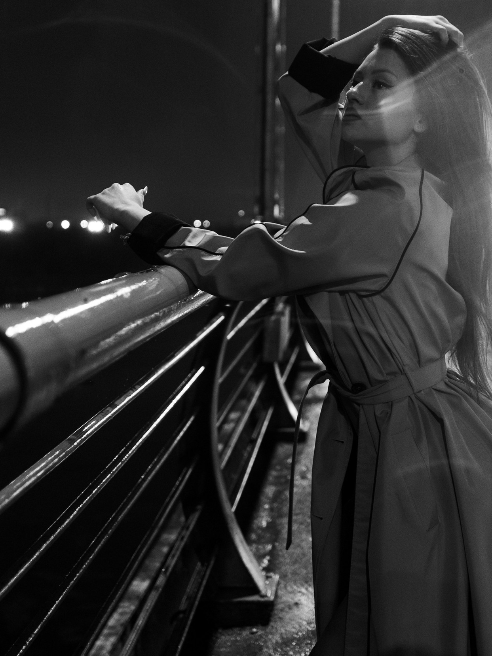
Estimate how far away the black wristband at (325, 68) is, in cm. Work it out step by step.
Endpoints: (298, 50), (347, 82)
Physical size ≈ 11.2 cm
Size in the image = √((347 - 298)² + (82 - 50)²) = 59 px
Focal length ≈ 1010 px
Depth = focal length · physical size / size in the image = 1010 · 11.2 / 59 = 191.7 cm
